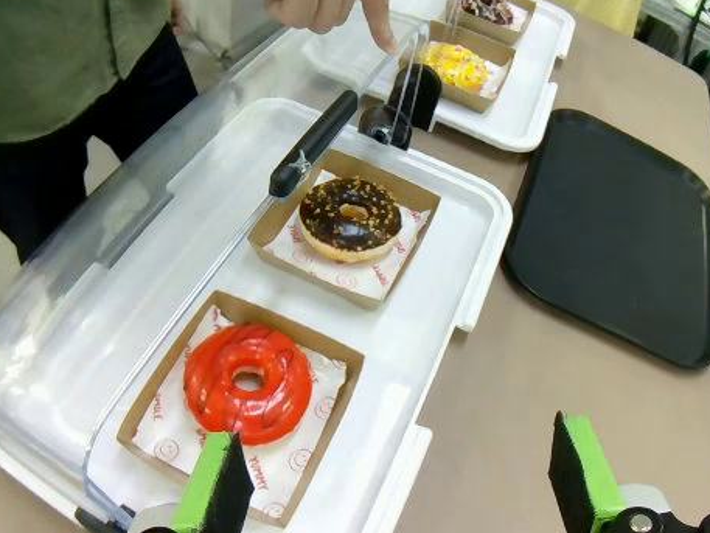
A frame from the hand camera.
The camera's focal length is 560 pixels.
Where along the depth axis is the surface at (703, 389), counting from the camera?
48.8 cm
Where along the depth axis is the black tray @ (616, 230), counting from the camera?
59.9 cm
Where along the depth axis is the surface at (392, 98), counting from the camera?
56.9 cm
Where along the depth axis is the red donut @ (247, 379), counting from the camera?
41.5 cm
